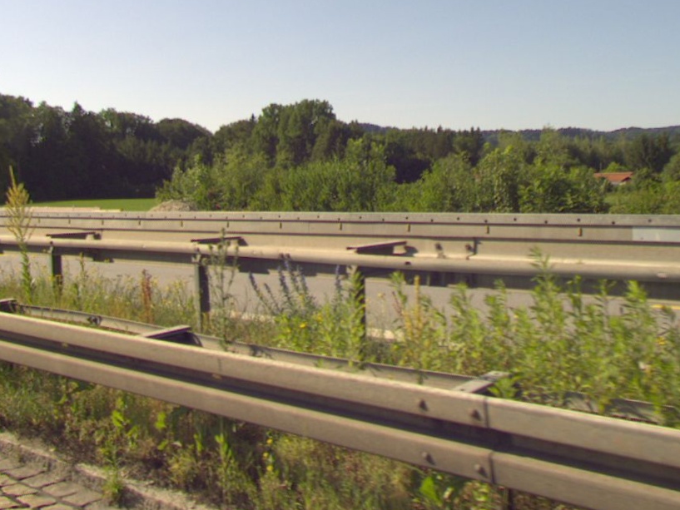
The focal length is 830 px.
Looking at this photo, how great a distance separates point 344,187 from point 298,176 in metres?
1.88

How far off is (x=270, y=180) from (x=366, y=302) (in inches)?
701

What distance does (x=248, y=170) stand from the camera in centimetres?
2765

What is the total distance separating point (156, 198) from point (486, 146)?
1482cm

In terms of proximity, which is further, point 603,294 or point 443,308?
point 443,308

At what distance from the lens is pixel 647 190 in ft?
59.9

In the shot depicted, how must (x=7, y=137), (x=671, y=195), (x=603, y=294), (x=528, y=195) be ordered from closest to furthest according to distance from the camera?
(x=603, y=294), (x=671, y=195), (x=528, y=195), (x=7, y=137)

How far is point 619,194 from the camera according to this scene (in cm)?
1750

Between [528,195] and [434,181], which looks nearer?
[528,195]

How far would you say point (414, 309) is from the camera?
7.86 m

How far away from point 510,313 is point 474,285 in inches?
127

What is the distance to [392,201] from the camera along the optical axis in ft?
73.4

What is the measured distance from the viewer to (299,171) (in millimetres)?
24251

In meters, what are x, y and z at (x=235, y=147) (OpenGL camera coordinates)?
(-3.77, 3.79, -29.76)

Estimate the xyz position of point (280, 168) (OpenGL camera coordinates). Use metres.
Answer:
(-2.06, 2.87, -28.15)

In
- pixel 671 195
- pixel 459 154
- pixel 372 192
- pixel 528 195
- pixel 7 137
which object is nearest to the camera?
pixel 671 195

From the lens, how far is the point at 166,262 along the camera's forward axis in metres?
6.88

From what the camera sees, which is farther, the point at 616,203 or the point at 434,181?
the point at 434,181

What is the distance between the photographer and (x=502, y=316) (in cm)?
722

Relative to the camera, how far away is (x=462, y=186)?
21228 mm

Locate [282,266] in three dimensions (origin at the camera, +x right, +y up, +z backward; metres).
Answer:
(-0.38, -0.07, -5.50)

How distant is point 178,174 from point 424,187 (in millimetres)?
10165

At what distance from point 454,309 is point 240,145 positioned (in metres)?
22.8
